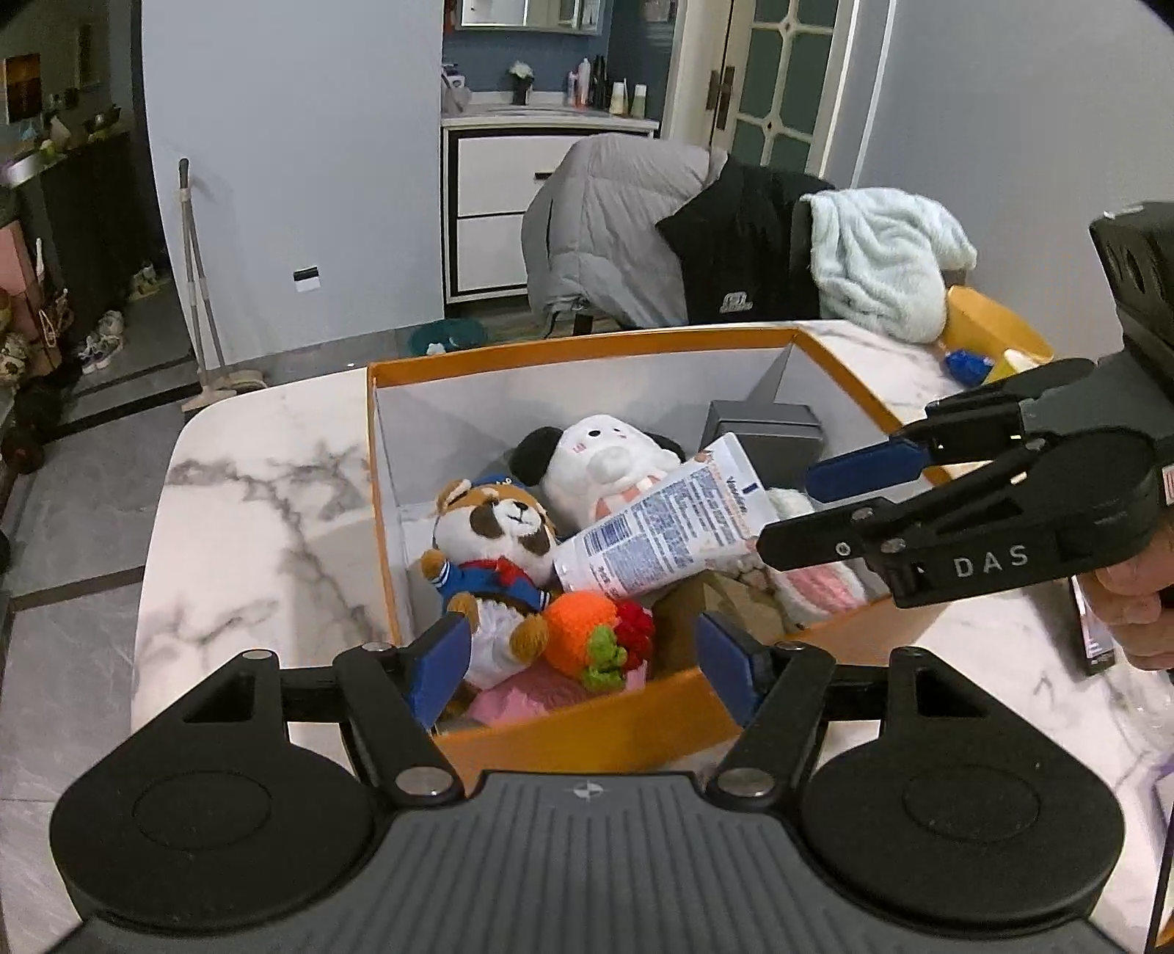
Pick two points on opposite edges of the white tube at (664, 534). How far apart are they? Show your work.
Actual size ≈ 4.7 cm
Edge pixels: (639, 497), (691, 574)
Apparent size = √((691 − 639)² + (574 − 497)²) = 93 px
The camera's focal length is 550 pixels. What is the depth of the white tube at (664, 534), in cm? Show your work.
Depth = focal length × actual size / apparent size = 550 × 4.7 / 93 = 27.8 cm
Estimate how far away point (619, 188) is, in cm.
84.2
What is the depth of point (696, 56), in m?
1.44
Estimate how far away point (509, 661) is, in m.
0.23
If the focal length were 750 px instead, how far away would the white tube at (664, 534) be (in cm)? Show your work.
Depth = focal length × actual size / apparent size = 750 × 4.7 / 93 = 37.9 cm
